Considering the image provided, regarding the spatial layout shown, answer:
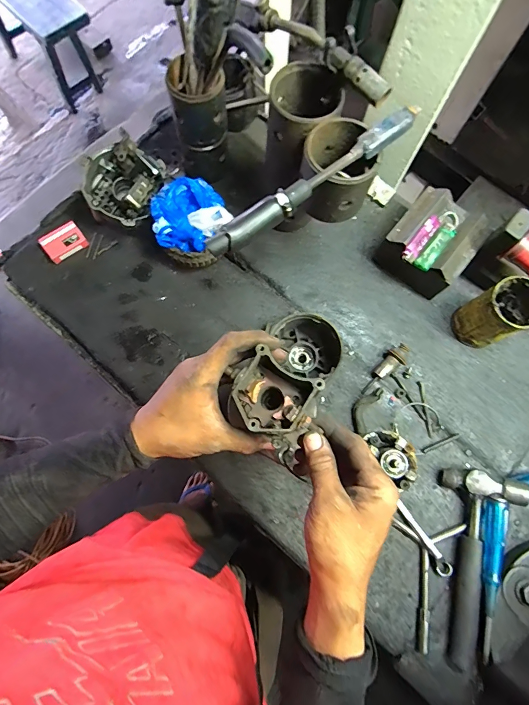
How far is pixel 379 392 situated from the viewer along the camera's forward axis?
1.800ft

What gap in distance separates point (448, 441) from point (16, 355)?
5.010 ft

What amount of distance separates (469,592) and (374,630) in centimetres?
13.7

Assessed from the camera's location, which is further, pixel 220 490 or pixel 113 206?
pixel 220 490

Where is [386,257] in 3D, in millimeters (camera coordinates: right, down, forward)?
(204, -158, 622)

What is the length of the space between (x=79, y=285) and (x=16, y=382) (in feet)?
3.447

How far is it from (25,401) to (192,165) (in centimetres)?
120.1

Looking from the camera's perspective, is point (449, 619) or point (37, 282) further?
point (37, 282)

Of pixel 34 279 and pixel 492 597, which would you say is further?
pixel 34 279

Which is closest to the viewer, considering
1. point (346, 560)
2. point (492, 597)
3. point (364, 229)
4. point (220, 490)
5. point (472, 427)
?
point (346, 560)

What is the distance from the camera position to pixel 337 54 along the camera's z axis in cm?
42.0

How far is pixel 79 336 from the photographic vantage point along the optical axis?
0.615 meters

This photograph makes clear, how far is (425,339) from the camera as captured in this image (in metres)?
0.609

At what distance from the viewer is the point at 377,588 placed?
51.4 centimetres

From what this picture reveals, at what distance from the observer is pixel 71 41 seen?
180.2 centimetres

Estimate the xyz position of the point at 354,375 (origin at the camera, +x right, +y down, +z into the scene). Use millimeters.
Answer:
(144, 37, 598)

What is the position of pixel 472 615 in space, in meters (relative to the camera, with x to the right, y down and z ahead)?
(0.274, 0.347, 0.491)

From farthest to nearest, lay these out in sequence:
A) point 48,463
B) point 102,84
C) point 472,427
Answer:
point 102,84 > point 472,427 > point 48,463

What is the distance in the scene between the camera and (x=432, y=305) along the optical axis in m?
0.630

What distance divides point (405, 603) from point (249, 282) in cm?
53.0

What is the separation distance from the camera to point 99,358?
0.607 m

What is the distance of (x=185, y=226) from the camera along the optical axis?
0.571 metres

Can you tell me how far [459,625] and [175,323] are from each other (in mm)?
594
